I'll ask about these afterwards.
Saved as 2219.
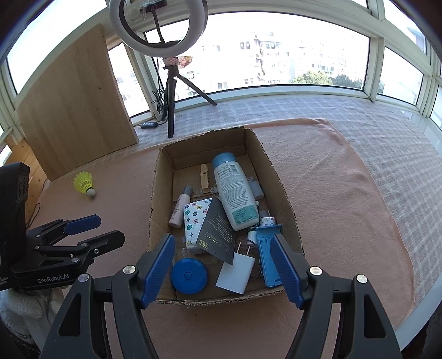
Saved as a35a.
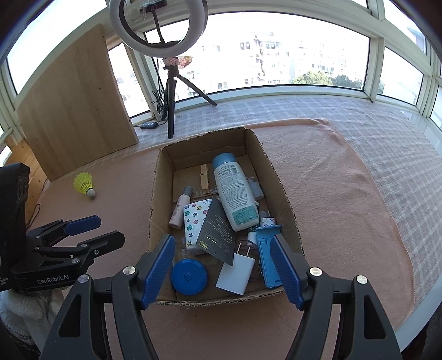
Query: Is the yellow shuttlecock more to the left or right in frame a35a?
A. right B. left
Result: B. left
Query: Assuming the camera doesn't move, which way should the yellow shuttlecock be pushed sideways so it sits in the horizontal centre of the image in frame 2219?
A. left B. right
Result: B. right
